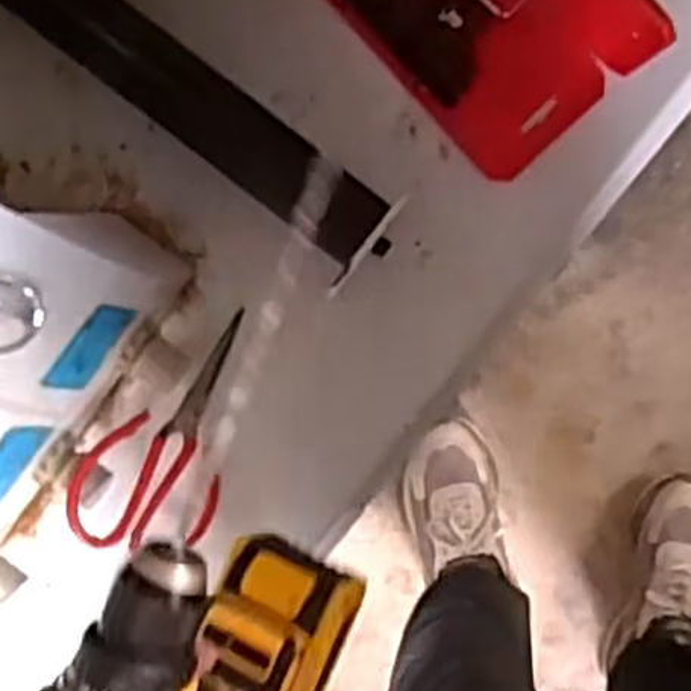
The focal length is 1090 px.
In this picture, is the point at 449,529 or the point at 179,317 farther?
the point at 449,529

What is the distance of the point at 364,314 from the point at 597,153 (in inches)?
7.18

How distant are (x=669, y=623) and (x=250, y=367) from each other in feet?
2.322

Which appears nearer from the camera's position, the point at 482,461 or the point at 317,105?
the point at 317,105

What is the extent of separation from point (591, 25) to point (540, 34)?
0.035 m

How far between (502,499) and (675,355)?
0.879 ft

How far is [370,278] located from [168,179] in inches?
5.76

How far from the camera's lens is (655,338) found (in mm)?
1251

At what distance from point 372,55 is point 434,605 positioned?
0.677m

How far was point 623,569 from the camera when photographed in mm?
1304

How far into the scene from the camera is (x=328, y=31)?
2.239 feet

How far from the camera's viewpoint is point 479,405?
1.292 m

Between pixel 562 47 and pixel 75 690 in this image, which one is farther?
pixel 562 47

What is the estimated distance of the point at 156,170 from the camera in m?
0.712

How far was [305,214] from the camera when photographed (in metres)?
0.446

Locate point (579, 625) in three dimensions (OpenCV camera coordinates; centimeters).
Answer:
(28.6, 34.0, 131.7)

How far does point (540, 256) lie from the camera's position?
2.310ft

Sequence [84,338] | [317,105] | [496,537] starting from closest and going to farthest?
[84,338] < [317,105] < [496,537]

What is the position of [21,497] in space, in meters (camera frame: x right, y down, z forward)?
(-0.211, 0.100, 0.731)

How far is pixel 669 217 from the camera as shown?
1238mm

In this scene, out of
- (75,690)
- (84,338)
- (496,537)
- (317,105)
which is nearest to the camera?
(75,690)

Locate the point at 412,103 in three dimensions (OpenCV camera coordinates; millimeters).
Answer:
(43, -153, 680)

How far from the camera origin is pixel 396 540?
131.3cm
